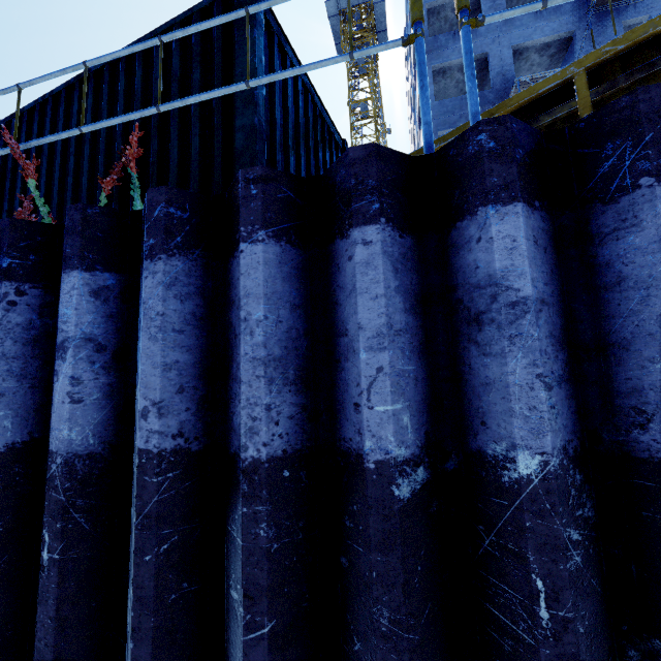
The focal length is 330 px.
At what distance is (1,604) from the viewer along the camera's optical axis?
1.60 m

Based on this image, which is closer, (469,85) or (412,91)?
(469,85)

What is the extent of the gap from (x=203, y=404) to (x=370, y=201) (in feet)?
3.78

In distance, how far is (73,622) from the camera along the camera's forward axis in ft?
4.80

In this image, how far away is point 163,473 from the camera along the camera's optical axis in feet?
4.64

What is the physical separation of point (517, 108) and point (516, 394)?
11.2 feet

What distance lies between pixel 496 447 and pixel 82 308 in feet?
6.37

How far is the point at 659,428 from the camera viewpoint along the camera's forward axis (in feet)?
3.45

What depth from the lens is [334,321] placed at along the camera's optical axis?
141 cm

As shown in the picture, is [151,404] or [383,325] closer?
[383,325]

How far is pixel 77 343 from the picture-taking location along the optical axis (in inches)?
63.4

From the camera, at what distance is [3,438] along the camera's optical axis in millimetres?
1684

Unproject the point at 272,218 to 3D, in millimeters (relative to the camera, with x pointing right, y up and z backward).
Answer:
(-257, 493, -1454)

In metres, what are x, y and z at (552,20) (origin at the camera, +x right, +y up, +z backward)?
(11.33, 15.88, -16.91)

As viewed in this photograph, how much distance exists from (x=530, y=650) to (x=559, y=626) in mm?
125

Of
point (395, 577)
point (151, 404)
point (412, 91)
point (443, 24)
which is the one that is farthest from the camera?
point (412, 91)

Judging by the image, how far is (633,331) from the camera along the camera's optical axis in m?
1.11

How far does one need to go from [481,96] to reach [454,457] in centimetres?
2178

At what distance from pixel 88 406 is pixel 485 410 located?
177 centimetres

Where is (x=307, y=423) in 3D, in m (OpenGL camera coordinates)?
(-0.10, -0.39, -1.40)

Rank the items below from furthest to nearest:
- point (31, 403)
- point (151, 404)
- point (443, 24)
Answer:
point (443, 24) → point (31, 403) → point (151, 404)

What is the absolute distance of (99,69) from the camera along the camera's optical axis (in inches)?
144

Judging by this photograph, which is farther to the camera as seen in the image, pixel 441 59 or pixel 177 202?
pixel 441 59
